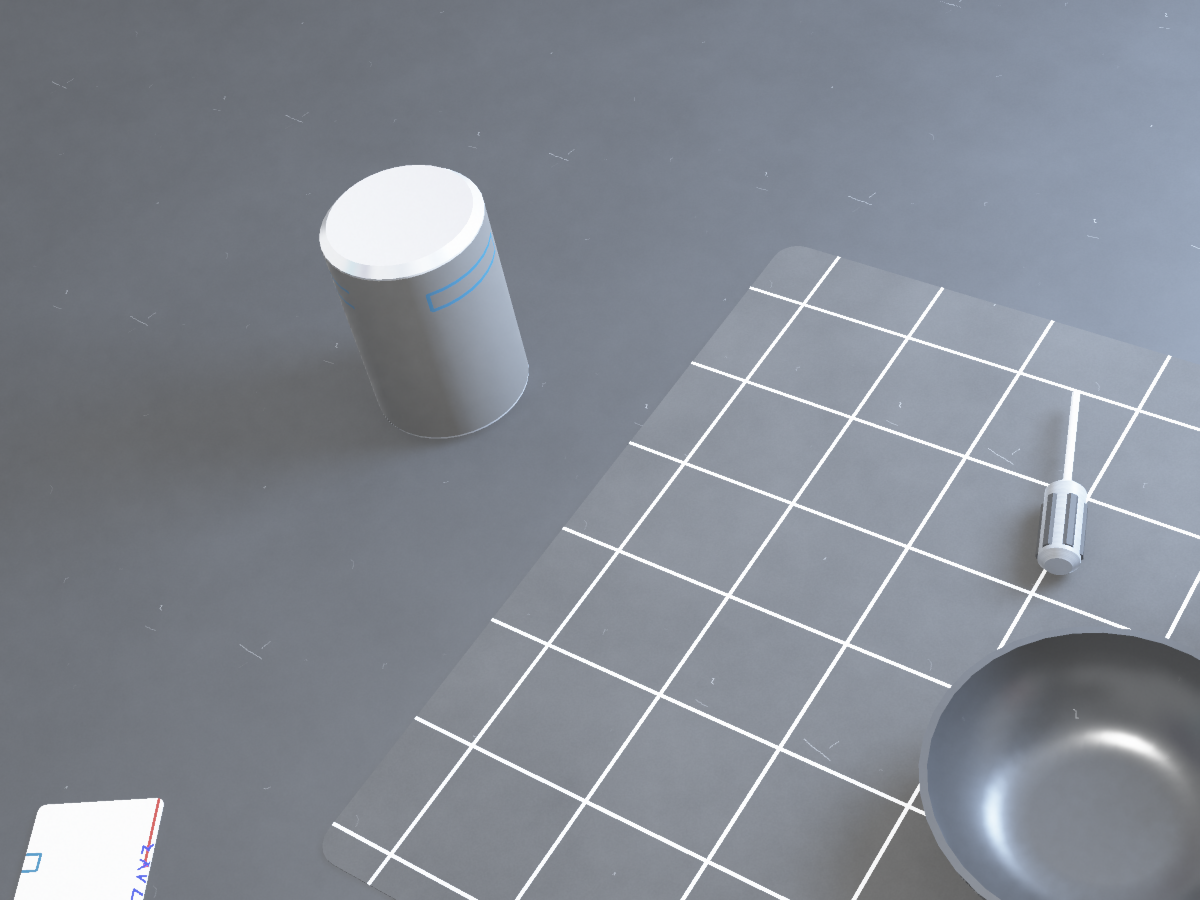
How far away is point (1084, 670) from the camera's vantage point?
0.684m

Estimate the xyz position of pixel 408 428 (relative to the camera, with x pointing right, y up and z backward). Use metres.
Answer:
(-0.089, 0.010, -0.844)

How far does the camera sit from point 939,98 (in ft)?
3.130

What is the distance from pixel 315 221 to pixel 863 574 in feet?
1.253

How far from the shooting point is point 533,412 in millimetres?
849

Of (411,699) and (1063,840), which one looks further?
(411,699)

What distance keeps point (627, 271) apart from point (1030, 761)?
339 millimetres

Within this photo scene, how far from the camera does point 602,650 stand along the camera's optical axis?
2.464ft

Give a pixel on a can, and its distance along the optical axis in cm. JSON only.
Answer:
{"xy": [426, 300], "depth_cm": 77.8}

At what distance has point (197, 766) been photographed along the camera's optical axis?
74.6cm

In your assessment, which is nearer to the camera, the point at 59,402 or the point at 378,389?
the point at 378,389

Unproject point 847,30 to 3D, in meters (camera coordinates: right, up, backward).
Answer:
(0.138, 0.234, -1.006)

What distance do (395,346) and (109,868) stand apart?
250 millimetres

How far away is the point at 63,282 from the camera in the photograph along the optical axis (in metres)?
0.970

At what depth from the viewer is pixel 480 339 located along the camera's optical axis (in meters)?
0.808

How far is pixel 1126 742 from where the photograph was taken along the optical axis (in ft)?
2.226

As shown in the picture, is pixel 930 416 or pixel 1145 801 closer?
pixel 1145 801

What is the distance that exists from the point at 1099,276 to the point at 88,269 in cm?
52.6
